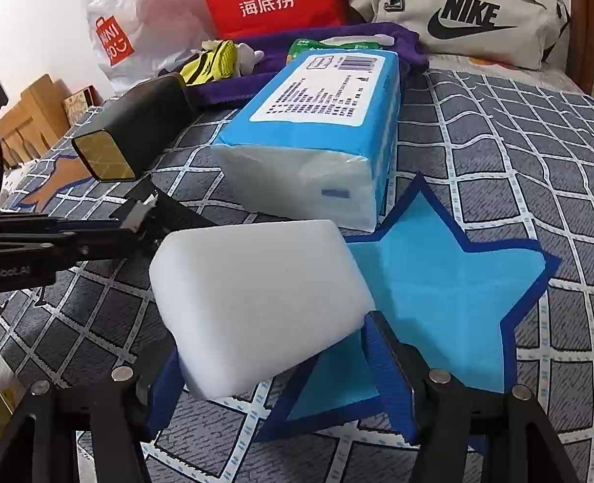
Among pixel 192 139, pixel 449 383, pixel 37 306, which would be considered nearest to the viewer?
pixel 449 383

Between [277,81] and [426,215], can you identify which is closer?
[426,215]

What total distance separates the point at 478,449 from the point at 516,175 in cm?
16.3

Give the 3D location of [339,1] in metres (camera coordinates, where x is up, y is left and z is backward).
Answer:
(0.382, -0.075, -0.364)

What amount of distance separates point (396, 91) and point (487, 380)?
0.200m

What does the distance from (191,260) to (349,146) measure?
0.281 ft

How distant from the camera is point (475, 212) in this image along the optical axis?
0.158 metres

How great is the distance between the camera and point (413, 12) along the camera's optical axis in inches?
12.50

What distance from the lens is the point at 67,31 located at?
1.735ft

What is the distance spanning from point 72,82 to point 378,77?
103.9 centimetres

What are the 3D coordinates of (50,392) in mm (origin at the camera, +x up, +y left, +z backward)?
(-41, 65, -52)

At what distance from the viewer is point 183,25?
41.2cm

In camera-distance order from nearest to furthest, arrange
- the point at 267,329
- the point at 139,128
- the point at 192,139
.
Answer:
1. the point at 267,329
2. the point at 139,128
3. the point at 192,139

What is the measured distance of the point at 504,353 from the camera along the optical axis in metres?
0.101

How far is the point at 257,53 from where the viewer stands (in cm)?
38.3

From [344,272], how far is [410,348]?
0.044 m

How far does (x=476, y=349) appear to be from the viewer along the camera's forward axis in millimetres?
107

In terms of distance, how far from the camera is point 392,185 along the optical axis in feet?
0.610

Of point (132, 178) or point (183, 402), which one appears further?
point (132, 178)

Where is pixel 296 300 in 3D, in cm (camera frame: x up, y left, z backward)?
(-2.1, 0.0, -10.5)

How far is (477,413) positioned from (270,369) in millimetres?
64

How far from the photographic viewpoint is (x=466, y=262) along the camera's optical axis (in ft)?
0.456

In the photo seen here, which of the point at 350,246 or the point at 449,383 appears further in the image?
the point at 350,246
